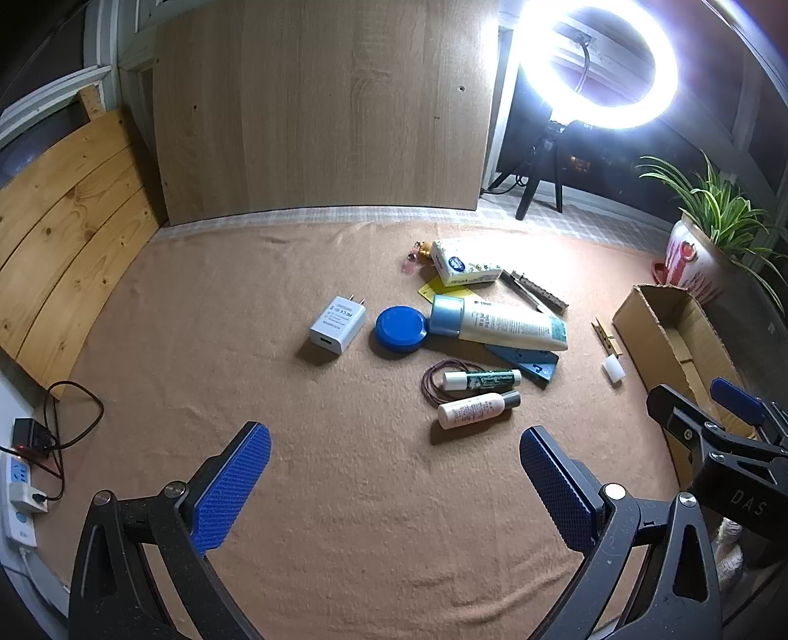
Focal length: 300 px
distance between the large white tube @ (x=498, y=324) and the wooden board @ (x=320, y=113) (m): 0.38
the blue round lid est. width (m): 0.05
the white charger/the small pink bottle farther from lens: white charger
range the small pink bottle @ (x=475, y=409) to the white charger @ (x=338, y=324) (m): 0.14
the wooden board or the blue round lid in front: blue round lid
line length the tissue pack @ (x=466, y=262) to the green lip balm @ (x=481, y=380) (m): 0.14
